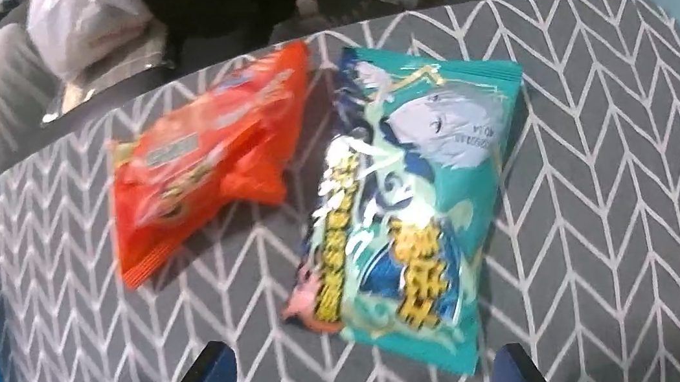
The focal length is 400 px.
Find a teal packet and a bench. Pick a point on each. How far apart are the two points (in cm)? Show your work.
Teal packet: pixel (415, 202), depth: about 17.9 cm
Bench: pixel (608, 150), depth: about 18.9 cm
Difference in the image plane: about 11.8 cm
Depth difference = 18.9 - 17.9 = 1.0 cm
Straight-line distance = sqrt(difference in the image plane^2 + depth difference^2) = sqrt(11.8^2 + 1.0^2) = 11.8 cm
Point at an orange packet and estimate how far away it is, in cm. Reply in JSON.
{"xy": [206, 164], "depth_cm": 17.3}
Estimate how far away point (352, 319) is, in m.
0.19
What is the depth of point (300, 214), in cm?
21.1
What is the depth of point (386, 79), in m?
0.20
